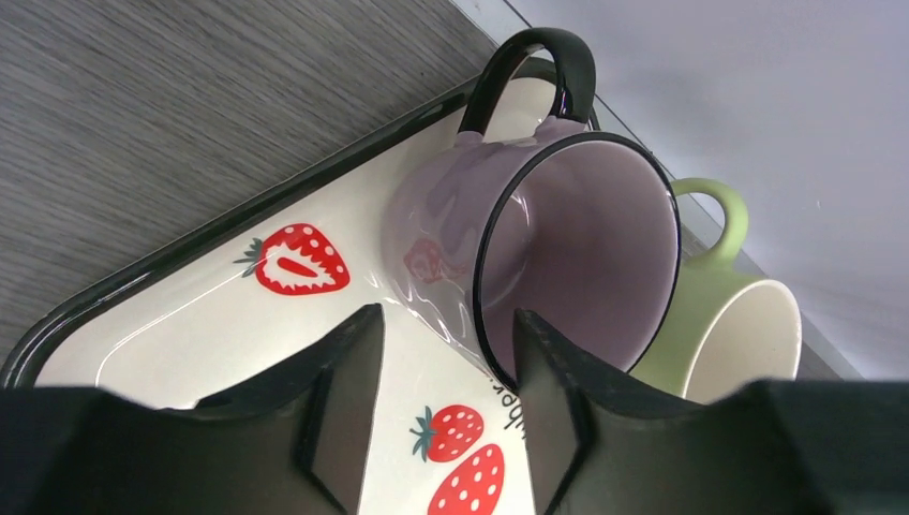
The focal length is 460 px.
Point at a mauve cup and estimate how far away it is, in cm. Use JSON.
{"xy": [532, 220], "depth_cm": 22.7}
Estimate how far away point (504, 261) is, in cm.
22.7
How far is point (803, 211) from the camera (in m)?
0.278
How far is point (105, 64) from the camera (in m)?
0.149
